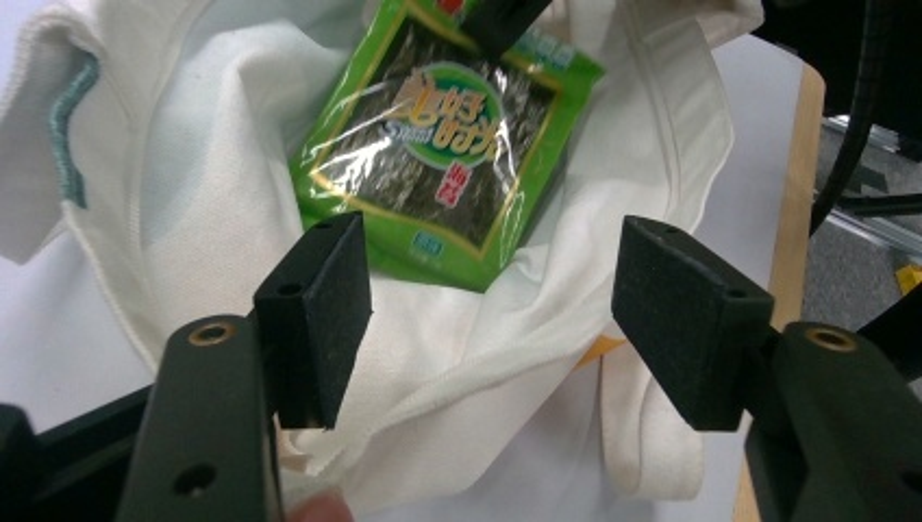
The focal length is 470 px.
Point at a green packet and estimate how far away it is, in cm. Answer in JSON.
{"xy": [431, 153], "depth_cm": 21.7}
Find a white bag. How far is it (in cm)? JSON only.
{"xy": [181, 85], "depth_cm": 14.5}
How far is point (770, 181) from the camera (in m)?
0.308
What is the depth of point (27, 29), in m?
0.099
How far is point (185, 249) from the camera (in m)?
0.127
